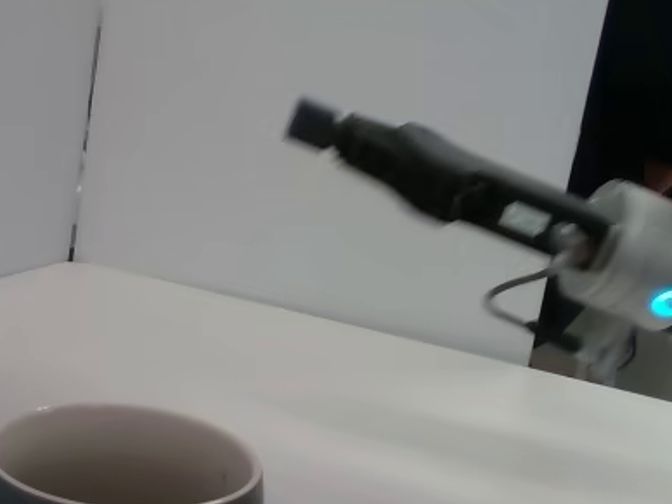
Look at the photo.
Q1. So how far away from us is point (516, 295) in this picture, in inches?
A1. 33.0 inches

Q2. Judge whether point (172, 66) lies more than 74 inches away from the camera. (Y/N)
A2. N

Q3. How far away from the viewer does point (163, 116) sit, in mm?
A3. 899 millimeters

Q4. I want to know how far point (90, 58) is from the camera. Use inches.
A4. 35.1 inches

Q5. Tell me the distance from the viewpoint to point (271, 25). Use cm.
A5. 86.5 centimeters

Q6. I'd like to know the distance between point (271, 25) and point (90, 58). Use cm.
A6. 15.8 centimeters

